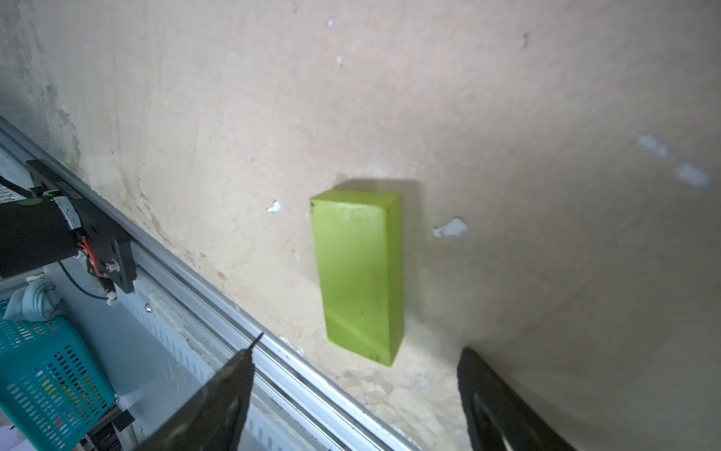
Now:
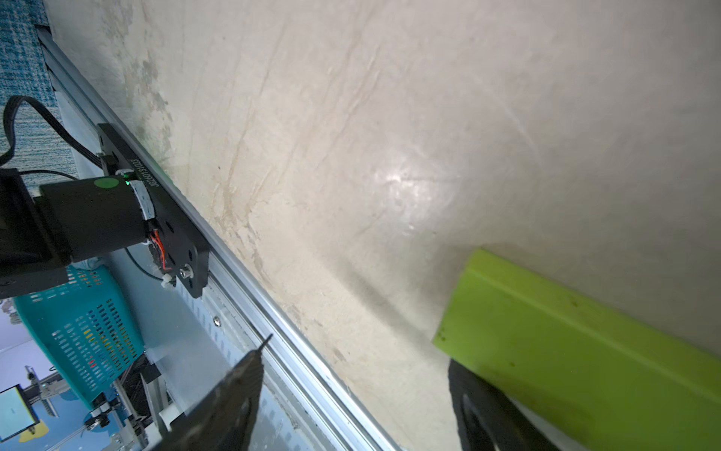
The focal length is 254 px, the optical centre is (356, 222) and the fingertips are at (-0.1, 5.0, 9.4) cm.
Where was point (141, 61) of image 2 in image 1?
[45, 86]
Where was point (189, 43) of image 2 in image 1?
[68, 54]
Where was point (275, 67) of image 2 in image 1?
[116, 48]
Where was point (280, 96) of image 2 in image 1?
[126, 69]
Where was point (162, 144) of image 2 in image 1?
[75, 155]
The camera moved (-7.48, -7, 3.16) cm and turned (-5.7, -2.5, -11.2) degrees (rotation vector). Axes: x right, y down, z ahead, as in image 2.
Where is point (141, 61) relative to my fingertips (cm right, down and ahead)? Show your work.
In image 1: (45, 86)
Lens distortion: small
With the camera's turn undone = (45, 86) rotated by (5.7, 2.5, 11.2) degrees = (85, 0)
Shift in y = 0 − 61 = -61 px
Pixels from centre = 0 − 222 = -222 px
Depth = (focal length × move down − pixels from centre × move ahead) ÷ shift = (254 × (-7) − (-222) × 3.16) ÷ (-61) = (-1778 − (-701.52)) ÷ (-61) = -1076.48 ÷ (-61) = 17.6 cm
Right of the camera ≈ -14.9 cm
Down from the camera ≈ -10.4 cm
From the fingertips = (right, down, depth) − fingertips = (-14.9, -10.4, 17.6) − (-0.1, 5.0, 9.4) = (-14.8, -15.4, 8.2) cm
Between the fingers? no
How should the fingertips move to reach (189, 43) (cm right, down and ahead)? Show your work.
In image 1: (68, 54)
Lens distortion: small
With the camera's turn undone = (68, 54) rotated by (5.7, 2.5, 11.2) degrees = (111, -31)
Shift in x = 111 − 189 = -78 px
Pixels from centre = 111 − 356 = -245 px
Depth = (focal length × move right − pixels from centre × move ahead) ÷ shift = (254 × (-7.48) − (-245) × 3.16) ÷ (-78) = (-1899.92 − (-774.2)) ÷ (-78) = -1125.72 ÷ (-78) = 14.4 cm
Right of the camera ≈ -9.4 cm
Down from the camera ≈ -9.5 cm
From the fingertips = (right, down, depth) − fingertips = (-9.4, -9.5, 14.4) − (-0.1, 5.0, 9.4) = (-9.3, -14.5, 5.0) cm
Between the fingers? no
